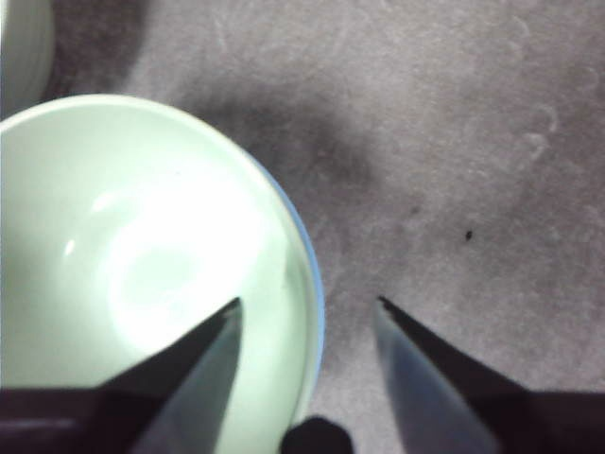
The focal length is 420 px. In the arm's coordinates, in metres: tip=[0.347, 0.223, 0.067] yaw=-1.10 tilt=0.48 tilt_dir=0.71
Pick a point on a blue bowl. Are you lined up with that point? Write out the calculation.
Blue bowl: pixel (318, 300)
Where the gripper would land: (309, 307)
Gap right in the image ≈ 0.002 m
Gap up in the image ≈ 0.002 m
Image right, in the arm's axes = (cos(yaw), sin(yaw)) = (cos(-1.10), sin(-1.10)) = (0.454, -0.891)
Image up, in the arm's axes = (-sin(yaw), cos(yaw)) = (0.891, 0.454)
Move = gap right × image right + gap up × image up = 0.002 × (0.454, -0.891) + 0.002 × (0.891, 0.454) = (0.003, -0.001) m
Target = tip + move = (0.347, 0.223) + (0.003, -0.001) = (0.350, 0.222) m
Distance to move = √(0.003² + (-0.001)²) = 0.003 m
Lined up (within 0.02 m)? 0.003 < 0.02, so yes
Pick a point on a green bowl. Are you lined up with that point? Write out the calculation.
Green bowl: pixel (142, 274)
Where the gripper would land: (309, 307)
Gap right in the image ≈ -0.080 m
Gap up in the image ≈ 0.008 m
Image right, in the arm's axes = (cos(yaw), sin(yaw)) = (cos(-1.10), sin(-1.10)) = (0.454, -0.891)
Image up, in the arm's axes = (-sin(yaw), cos(yaw)) = (0.891, 0.454)
Move = gap right × image right + gap up × image up = -0.080 × (0.454, -0.891) + 0.008 × (0.891, 0.454) = (-0.029, 0.075) m
Target = tip + move = (0.347, 0.223) + (-0.029, 0.075) = (0.318, 0.298) m
Distance to move = √((-0.029)² + 0.075²) = 0.080 m
Lined up (within 0.02 m)? 0.080 ≥ 0.02, so no
